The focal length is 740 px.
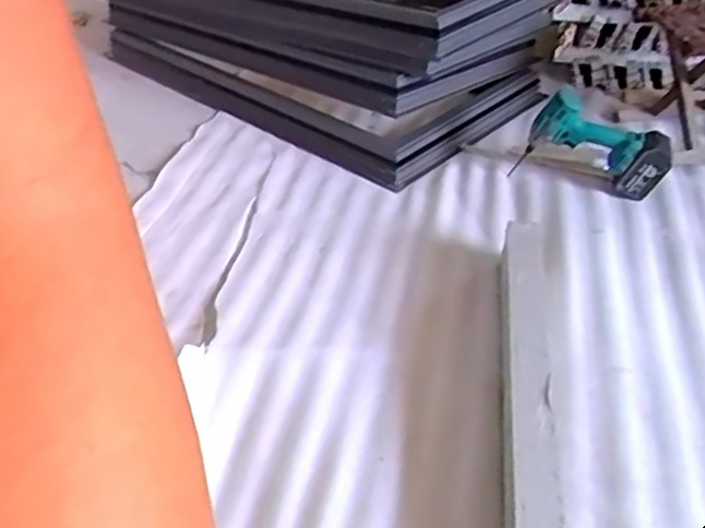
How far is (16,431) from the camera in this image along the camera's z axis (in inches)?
4.84

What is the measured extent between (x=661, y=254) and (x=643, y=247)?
33 millimetres

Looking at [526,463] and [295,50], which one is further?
[295,50]

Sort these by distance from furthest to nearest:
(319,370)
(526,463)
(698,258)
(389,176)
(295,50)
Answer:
(295,50), (389,176), (698,258), (319,370), (526,463)

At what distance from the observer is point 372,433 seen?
101.2 cm

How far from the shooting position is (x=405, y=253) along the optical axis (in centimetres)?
134.5

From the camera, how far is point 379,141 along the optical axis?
1.568 metres

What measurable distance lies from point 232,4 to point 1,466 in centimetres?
185.0

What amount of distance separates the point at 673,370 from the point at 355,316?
1.638ft

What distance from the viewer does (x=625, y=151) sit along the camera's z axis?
1.439 meters

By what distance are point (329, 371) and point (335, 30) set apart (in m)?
0.808

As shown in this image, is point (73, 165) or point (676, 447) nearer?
point (73, 165)

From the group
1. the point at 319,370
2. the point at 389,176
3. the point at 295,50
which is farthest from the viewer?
the point at 295,50

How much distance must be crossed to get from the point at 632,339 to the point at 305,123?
91.3cm

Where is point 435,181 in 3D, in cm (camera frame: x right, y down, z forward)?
(17.2, -16.9, 151.2)

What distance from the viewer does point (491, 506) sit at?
89.4cm

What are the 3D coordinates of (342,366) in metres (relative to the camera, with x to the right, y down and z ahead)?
(-0.016, 0.156, 1.122)

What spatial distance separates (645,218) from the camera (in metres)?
1.437

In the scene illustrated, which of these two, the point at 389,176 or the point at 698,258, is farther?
the point at 389,176

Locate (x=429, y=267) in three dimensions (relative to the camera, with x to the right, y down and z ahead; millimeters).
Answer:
(133, 7, 1276)

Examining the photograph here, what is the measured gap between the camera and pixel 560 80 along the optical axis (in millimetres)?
1874

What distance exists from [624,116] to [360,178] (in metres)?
0.625

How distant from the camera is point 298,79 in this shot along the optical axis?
1.714 metres
